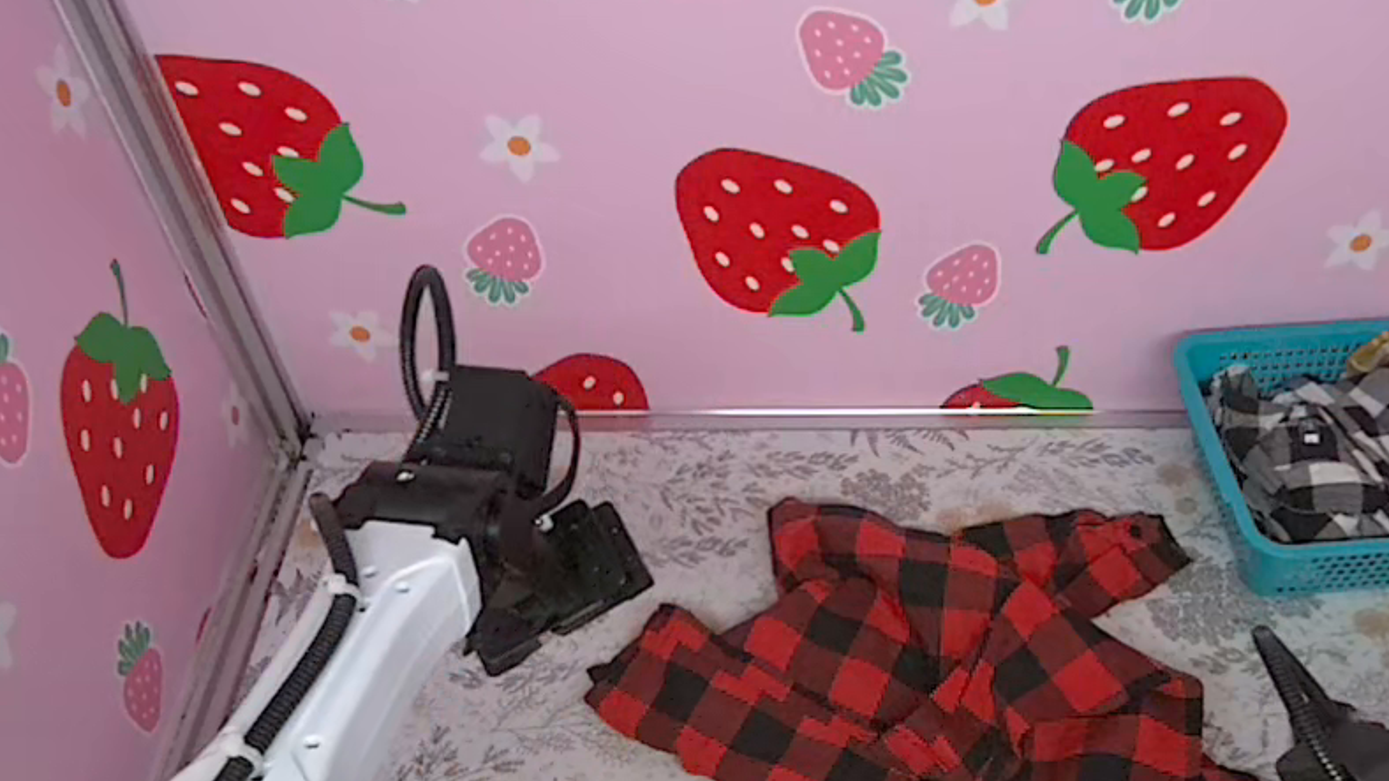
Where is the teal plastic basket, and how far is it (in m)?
(1366, 452), 1.083 m
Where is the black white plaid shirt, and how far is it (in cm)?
(1319, 461), 106.6 cm
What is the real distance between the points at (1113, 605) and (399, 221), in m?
0.695
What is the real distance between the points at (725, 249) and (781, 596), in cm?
31.5
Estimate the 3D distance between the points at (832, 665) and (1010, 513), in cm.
24.9
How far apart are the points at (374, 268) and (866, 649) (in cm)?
54.4
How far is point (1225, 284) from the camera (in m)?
1.159
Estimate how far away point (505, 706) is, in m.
1.040
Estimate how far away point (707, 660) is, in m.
1.021
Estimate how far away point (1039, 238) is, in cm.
112.6
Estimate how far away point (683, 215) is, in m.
1.107
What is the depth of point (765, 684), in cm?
101.1
